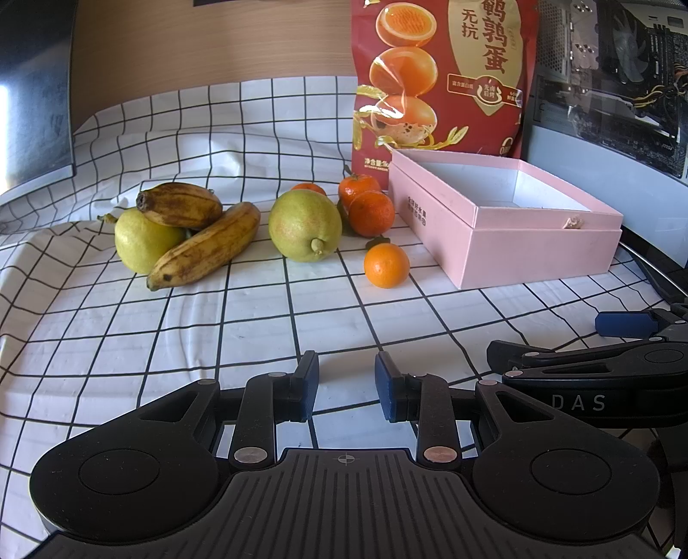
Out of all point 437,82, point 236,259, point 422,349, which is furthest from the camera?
point 437,82

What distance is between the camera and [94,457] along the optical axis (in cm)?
4.7

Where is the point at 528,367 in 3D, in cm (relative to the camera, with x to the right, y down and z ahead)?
(8.1, 3.7, 12.3)

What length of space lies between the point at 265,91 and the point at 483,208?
1.184 ft

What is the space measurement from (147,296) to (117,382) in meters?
0.089

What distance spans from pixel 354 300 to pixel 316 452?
0.165m

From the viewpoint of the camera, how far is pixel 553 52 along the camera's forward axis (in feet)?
1.102

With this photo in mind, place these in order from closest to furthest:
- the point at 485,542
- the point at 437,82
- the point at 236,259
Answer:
the point at 485,542, the point at 236,259, the point at 437,82

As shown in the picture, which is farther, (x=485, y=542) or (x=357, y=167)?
(x=357, y=167)

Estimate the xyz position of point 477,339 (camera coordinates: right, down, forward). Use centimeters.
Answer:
(8.4, 3.5, 19.1)

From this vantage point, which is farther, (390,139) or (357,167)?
(357,167)

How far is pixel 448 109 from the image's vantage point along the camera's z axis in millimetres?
352

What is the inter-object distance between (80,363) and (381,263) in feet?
0.733

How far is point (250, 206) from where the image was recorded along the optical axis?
298 millimetres

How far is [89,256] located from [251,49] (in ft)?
1.145

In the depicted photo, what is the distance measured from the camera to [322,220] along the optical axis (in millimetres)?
231

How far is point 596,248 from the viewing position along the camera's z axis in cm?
24.0

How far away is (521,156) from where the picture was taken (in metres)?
0.440

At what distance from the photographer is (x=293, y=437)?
13.7 cm

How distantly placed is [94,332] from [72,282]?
0.356 ft

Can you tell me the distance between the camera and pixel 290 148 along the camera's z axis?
410mm

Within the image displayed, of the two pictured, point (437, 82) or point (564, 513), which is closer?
point (564, 513)

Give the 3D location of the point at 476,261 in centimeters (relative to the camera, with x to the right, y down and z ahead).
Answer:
(9.6, -1.7, 22.1)
